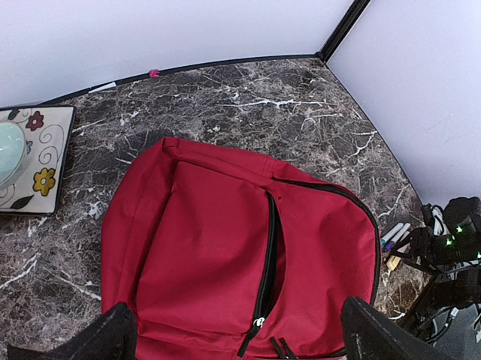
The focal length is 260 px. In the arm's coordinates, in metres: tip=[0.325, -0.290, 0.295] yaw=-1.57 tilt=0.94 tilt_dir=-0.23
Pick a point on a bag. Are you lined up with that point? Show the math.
Bag: at (236, 254)
Where the gripper would land if it went straight down: (184, 309)
Error right in the image ≈ 0.064 m
Error up in the image ≈ 0.073 m
Image right, in the arm's axes = (cos(yaw), sin(yaw)) = (cos(-1.57), sin(-1.57)) = (0.001, -1.000)
Image up, in the arm's axes = (-sin(yaw), cos(yaw)) = (1.000, 0.001)
Move = error right × image right + error up × image up = 0.064 × (0.001, -1.000) + 0.073 × (1.000, 0.001) = (0.073, -0.064) m
New position = tip + move = (0.325, -0.290) + (0.073, -0.064) = (0.398, -0.354) m
Distance to move = √(0.073² + (-0.064)²) = 0.097 m
Lined up (within 0.02 m)? 0.097 ≥ 0.02, so no
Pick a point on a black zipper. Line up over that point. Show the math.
Black zipper: at (263, 309)
Where the gripper would land if it went straight down: (184, 309)
Error right in the image ≈ 0.099 m
Error up in the image ≈ 0.000 m
Image right, in the arm's axes = (cos(yaw), sin(yaw)) = (cos(-1.57), sin(-1.57)) = (0.001, -1.000)
Image up, in the arm's axes = (-sin(yaw), cos(yaw)) = (1.000, 0.001)
Move = error right × image right + error up × image up = 0.099 × (0.001, -1.000) + 0.000 × (1.000, 0.001) = (0.000, -0.099) m
New position = tip + move = (0.325, -0.290) + (0.000, -0.099) = (0.325, -0.389) m
Distance to move = √(0.000² + (-0.099)²) = 0.099 m
Lined up to begin with (within 0.02 m)? 0.099 ≥ 0.02, so no
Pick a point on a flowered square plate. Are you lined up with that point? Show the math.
Flowered square plate: at (34, 194)
Where the gripper would land if it went straight down: (184, 309)
Error right in the image ≈ -0.250 m
Error up in the image ≈ 0.139 m
Image right, in the arm's axes = (cos(yaw), sin(yaw)) = (cos(-1.57), sin(-1.57)) = (0.001, -1.000)
Image up, in the arm's axes = (-sin(yaw), cos(yaw)) = (1.000, 0.001)
Move = error right × image right + error up × image up = -0.250 × (0.001, -1.000) + 0.139 × (1.000, 0.001) = (0.139, 0.250) m
New position = tip + move = (0.325, -0.290) + (0.139, 0.250) = (0.464, -0.040) m
Distance to move = √(0.139² + 0.250²) = 0.286 m
Lined up (within 0.02 m)? 0.286 ≥ 0.02, so no
